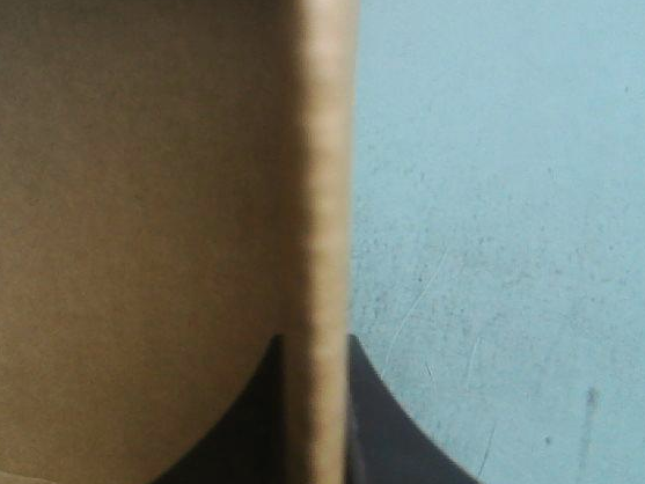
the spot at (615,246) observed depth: 37 cm
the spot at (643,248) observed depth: 38 cm
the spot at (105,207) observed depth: 18 cm
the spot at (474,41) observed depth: 41 cm
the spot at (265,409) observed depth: 9 cm
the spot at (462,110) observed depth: 40 cm
